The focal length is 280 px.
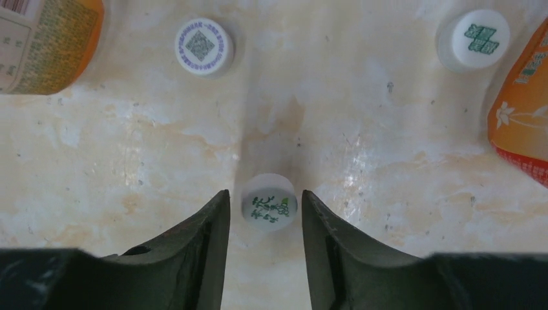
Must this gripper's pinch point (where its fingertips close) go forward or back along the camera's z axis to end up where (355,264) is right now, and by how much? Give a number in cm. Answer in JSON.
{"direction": "back", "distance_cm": 9.3}

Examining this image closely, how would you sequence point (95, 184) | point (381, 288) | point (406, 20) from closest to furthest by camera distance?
point (381, 288)
point (406, 20)
point (95, 184)

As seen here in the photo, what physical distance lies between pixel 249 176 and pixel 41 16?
119mm

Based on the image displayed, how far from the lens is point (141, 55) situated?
0.522 ft

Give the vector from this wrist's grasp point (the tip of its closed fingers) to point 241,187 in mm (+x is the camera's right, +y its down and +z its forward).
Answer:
(-16, -2, 20)

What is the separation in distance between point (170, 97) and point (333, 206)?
116 mm

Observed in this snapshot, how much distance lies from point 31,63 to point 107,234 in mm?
108

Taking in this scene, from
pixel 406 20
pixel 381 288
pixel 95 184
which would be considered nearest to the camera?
pixel 381 288

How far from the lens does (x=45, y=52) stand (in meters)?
0.122

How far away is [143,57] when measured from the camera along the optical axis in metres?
0.159

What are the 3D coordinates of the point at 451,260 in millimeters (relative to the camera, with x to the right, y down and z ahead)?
(22, 13, 34)

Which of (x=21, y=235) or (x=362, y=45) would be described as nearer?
(x=362, y=45)

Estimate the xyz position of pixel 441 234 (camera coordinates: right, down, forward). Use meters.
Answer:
(0.102, 0.047, 0.168)

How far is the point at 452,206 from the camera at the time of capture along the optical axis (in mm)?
165

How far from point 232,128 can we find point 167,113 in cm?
4.0

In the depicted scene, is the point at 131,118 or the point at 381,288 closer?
the point at 381,288

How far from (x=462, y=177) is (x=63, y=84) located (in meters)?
0.225

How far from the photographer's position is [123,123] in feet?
0.544

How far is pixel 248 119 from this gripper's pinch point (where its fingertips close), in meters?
0.046

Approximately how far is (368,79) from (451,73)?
0.150 feet

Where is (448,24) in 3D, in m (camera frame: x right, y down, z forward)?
(0.094, -0.071, 0.148)

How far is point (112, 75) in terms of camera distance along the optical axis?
0.162 meters

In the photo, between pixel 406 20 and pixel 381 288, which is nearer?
pixel 381 288

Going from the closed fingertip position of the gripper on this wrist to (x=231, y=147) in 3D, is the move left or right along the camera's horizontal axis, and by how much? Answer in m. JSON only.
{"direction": "left", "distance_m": 0.021}

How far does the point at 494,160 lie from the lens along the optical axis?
16.0 cm

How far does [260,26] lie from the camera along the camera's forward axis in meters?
0.154

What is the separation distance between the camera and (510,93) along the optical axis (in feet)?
0.444
